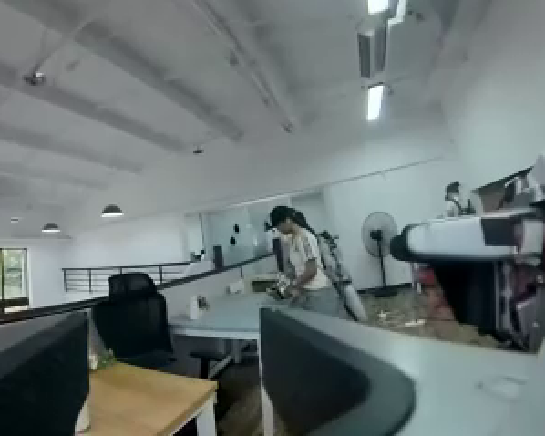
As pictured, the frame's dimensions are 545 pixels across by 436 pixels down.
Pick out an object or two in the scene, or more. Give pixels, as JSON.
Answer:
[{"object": "bottle", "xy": [82, 407]}]

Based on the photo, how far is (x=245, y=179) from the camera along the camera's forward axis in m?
6.199

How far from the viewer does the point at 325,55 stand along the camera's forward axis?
3607 millimetres

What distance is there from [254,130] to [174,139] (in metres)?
1.864

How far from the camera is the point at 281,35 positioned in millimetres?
3020

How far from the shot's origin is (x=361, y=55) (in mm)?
2668

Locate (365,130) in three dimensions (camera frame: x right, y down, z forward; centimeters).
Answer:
(200.5, -176.6, 577.7)

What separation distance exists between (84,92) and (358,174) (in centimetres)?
534.1

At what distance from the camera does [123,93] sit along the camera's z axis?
360.7 cm

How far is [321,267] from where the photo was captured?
2.422 m

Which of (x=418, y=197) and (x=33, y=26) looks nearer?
(x=33, y=26)

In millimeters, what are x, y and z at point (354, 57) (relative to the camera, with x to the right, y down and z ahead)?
(1315, -2260, 3752)

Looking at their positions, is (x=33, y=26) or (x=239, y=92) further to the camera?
(x=239, y=92)

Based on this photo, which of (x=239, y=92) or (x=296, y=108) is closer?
(x=239, y=92)

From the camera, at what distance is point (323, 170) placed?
594.8 cm

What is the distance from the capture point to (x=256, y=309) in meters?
2.170

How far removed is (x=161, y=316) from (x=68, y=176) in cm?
602.0

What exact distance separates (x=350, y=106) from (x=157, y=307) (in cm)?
525.2
